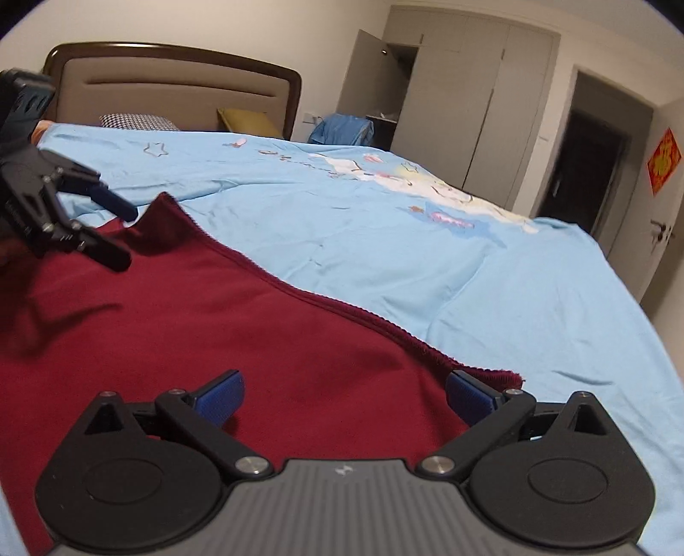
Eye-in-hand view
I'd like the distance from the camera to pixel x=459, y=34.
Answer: 225 cm.
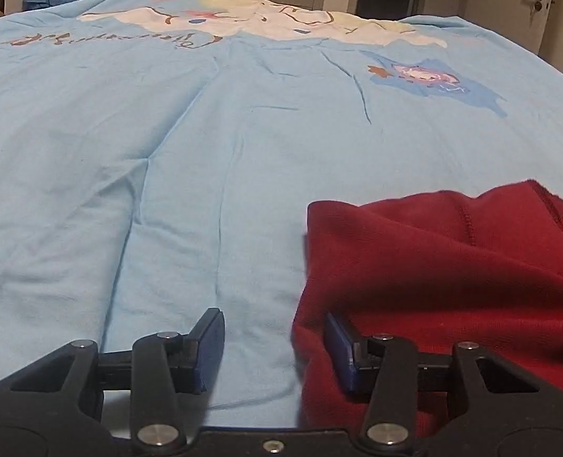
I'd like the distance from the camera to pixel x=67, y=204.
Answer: 19 cm.
